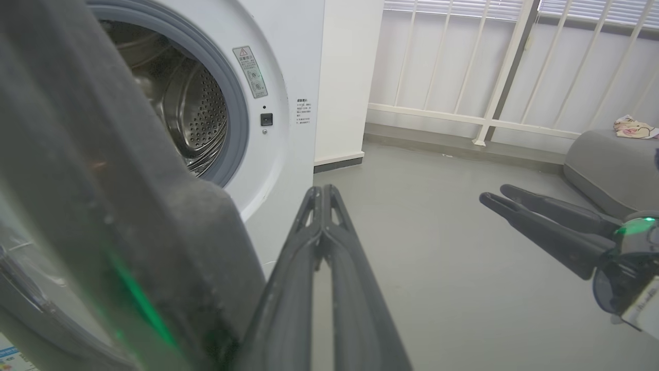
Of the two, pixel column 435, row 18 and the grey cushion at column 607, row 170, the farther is pixel column 435, row 18.
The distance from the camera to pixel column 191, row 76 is 0.69 m.
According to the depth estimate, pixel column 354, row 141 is 1.39 m from the camera.
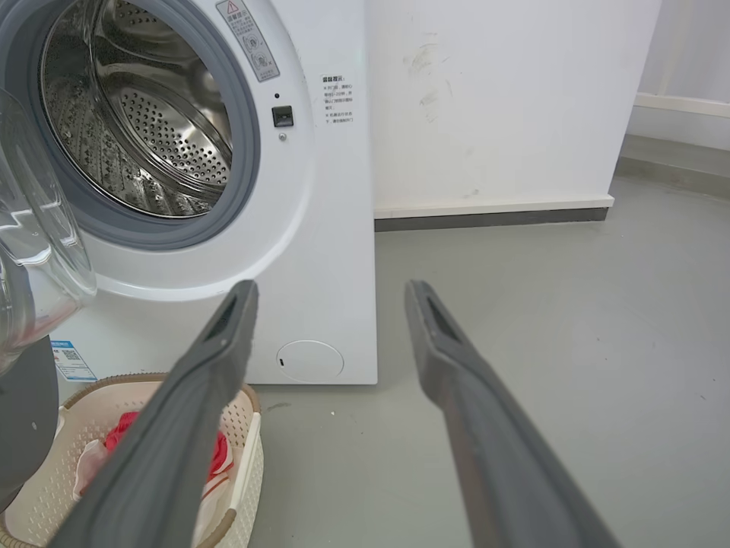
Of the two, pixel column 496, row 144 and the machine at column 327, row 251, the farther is pixel column 496, row 144.
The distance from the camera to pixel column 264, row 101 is 0.41 m.
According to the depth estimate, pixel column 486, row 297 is 0.90 m from the camera.
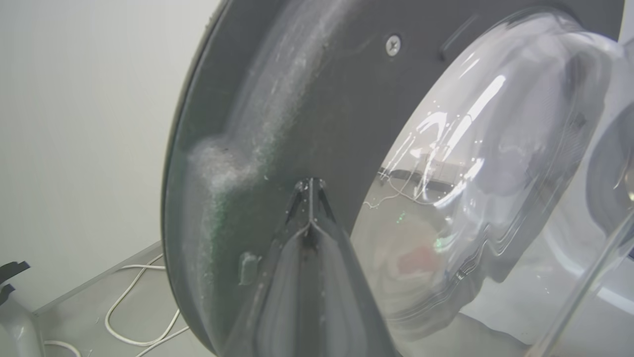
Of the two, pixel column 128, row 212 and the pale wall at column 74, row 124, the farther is pixel column 128, row 212.
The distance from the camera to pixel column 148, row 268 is 0.77 m.
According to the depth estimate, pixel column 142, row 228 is 0.70 m from the camera.
